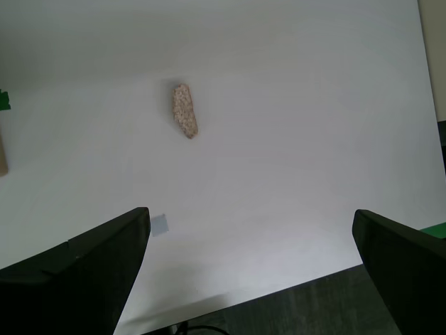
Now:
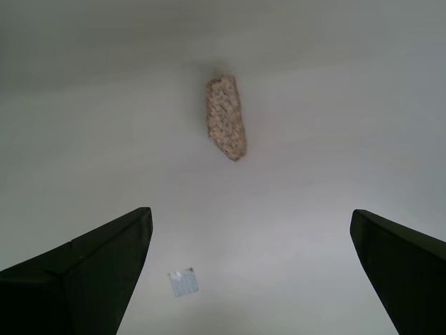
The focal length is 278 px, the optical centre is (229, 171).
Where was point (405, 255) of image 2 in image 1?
on the gripper
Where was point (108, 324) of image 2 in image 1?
on the gripper
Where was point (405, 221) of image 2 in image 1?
[300, 172]
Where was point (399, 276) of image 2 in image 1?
on the gripper
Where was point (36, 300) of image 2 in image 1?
on the gripper
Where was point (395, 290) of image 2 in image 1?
on the gripper
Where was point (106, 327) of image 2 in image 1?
on the gripper
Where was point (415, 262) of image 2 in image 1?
on the gripper
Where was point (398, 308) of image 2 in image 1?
on the gripper
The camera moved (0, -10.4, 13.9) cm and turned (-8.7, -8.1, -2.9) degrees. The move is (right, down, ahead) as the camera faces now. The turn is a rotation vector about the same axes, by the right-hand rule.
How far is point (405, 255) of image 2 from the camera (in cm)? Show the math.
Match in image 1: it moves with the camera, so can't triangulate
Depth by eye ≈ 7.8 cm
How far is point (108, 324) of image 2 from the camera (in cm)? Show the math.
Match in image 1: it moves with the camera, so can't triangulate
Depth by eye ≈ 7.7 cm
